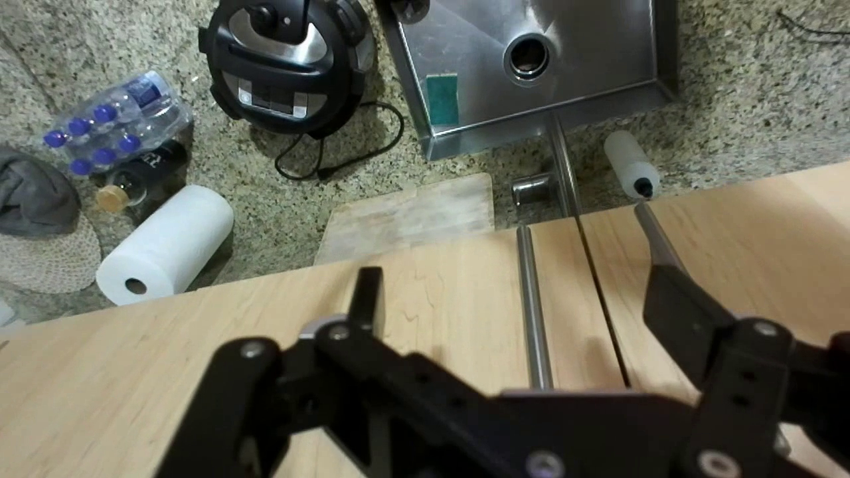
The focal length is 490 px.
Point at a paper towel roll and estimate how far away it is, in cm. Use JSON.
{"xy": [149, 271], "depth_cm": 93.0}
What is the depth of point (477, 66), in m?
1.099
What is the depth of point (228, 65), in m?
0.703
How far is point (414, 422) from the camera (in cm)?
8.5
